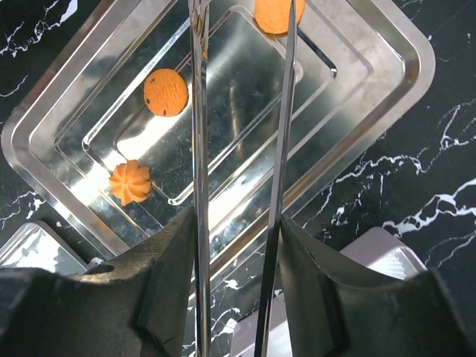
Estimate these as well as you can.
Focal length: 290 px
What would you say the width of the orange flower-shaped cookie at (129, 181) is?
[A] 2.0cm [B] 6.2cm [C] 3.6cm
C
Camera-to-round yellow-orange biscuit at (166, 91) range?
[A] 63.1cm [B] 97.3cm [C] 41.0cm [D] 26.6cm
D
How far do you reckon the orange flower-shaped cookie at (129, 181) is from the round yellow-orange biscuit at (166, 91)?
[A] 6.1cm [B] 9.2cm [C] 4.1cm [D] 13.8cm
B
